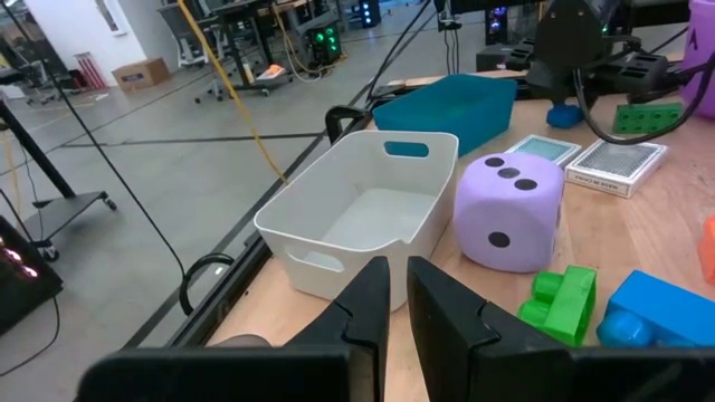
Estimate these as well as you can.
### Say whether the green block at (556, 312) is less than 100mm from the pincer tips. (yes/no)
no

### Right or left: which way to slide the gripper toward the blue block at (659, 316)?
right

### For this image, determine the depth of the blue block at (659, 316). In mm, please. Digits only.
221

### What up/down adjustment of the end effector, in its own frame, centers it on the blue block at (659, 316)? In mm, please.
85 down

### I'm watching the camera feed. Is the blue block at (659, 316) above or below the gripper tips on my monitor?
below

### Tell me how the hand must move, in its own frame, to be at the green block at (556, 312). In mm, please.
120 right; 93 down; 104 forward

